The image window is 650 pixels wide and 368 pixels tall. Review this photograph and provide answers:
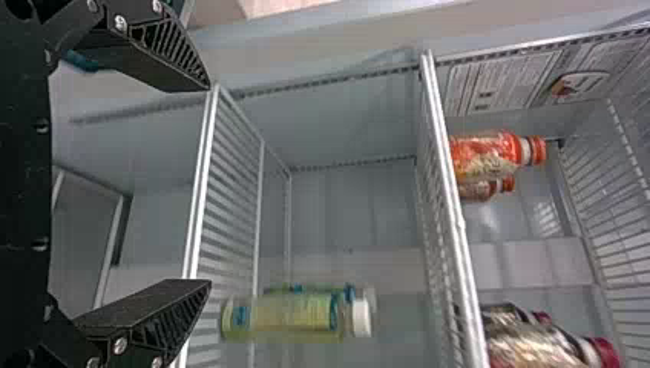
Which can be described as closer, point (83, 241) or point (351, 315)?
point (351, 315)

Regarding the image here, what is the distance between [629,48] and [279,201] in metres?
0.603

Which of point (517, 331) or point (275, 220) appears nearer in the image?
point (517, 331)

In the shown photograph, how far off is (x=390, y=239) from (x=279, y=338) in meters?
0.350

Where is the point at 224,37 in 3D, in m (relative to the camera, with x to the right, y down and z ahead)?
(-0.132, -0.182, 0.415)

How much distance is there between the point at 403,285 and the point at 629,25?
1.649 feet

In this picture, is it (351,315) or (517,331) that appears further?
(351,315)

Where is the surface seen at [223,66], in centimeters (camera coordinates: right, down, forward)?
(-14.4, -15.6, 44.6)

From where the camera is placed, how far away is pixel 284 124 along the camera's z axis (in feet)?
1.900

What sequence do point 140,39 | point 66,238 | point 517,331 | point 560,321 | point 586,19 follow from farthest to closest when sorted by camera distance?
point 66,238 → point 560,321 → point 586,19 → point 517,331 → point 140,39

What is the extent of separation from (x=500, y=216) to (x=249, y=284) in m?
0.500

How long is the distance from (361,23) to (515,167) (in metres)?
0.257

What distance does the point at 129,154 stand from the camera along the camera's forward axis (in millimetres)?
665

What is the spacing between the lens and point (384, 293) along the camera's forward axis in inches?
25.04

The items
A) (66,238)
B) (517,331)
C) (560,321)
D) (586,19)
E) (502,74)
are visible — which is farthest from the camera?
(66,238)

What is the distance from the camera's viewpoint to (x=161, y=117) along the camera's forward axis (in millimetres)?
549

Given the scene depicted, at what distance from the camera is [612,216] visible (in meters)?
0.539

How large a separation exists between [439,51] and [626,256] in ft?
1.441

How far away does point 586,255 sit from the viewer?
23.27 inches

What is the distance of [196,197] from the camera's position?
0.393m

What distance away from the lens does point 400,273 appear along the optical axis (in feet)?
2.108

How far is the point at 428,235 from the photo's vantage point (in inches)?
24.64

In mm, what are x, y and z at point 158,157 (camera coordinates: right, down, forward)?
(-353, -52, 682)
